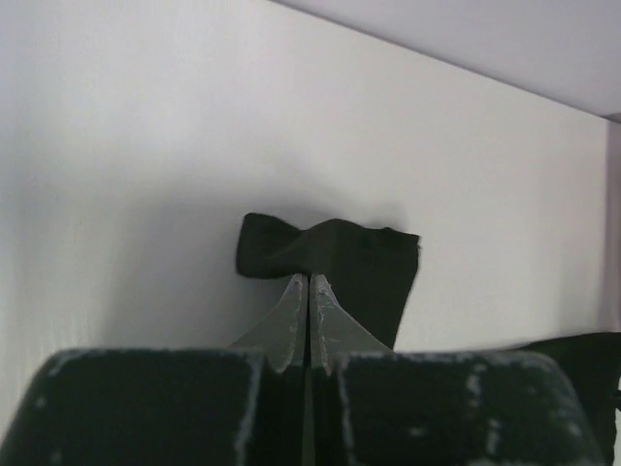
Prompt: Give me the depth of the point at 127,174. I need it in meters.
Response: I'd say 0.186 m.

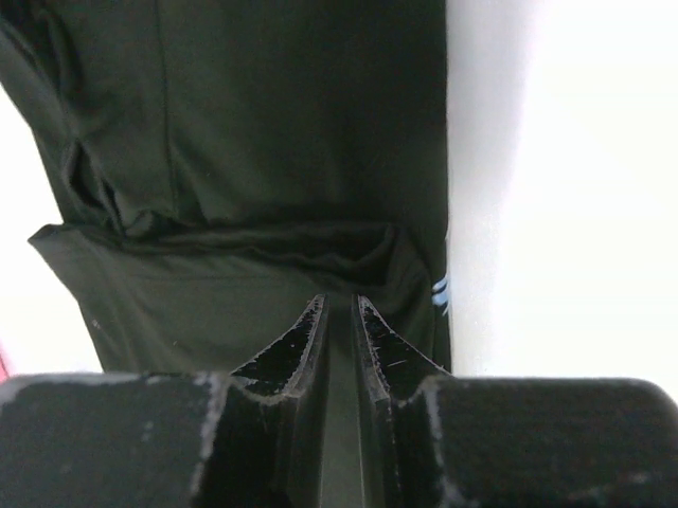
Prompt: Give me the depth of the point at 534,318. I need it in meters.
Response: I'd say 0.144 m.

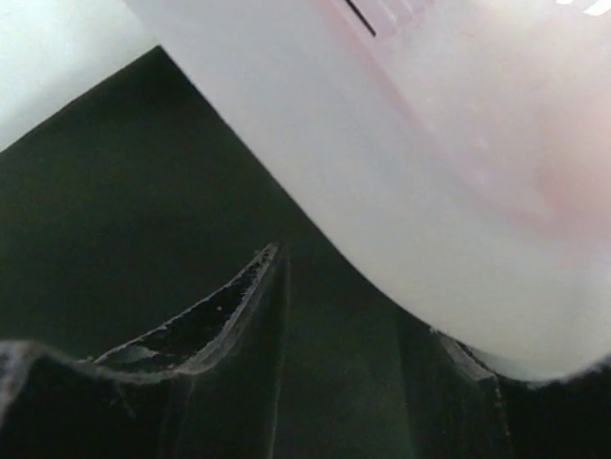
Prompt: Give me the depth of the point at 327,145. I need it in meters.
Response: I'd say 0.058 m.

